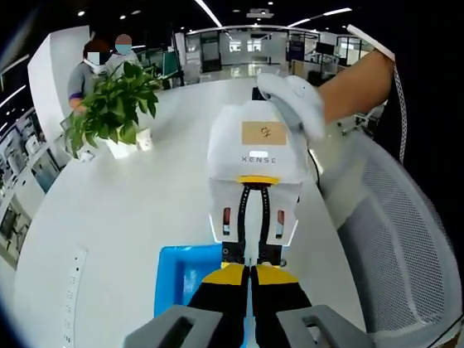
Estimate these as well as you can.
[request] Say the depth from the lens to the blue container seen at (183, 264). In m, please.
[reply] Approximately 0.267 meters.
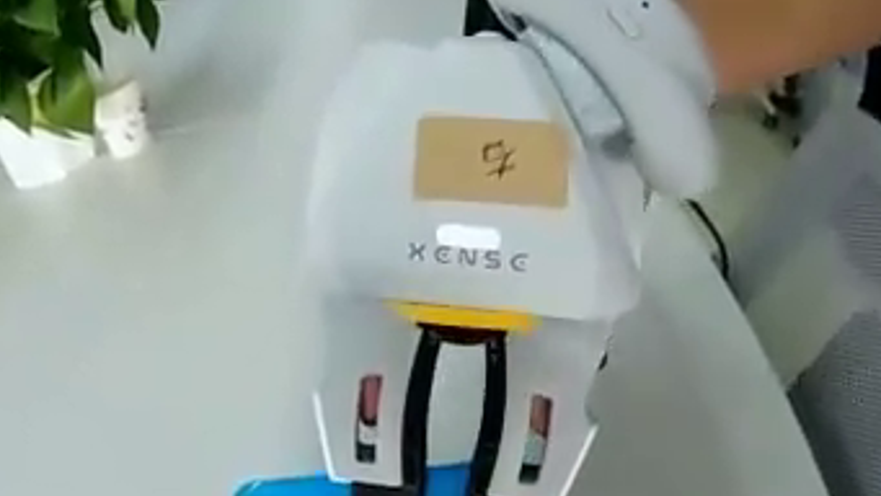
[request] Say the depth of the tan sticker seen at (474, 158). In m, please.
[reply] Approximately 0.088 meters.
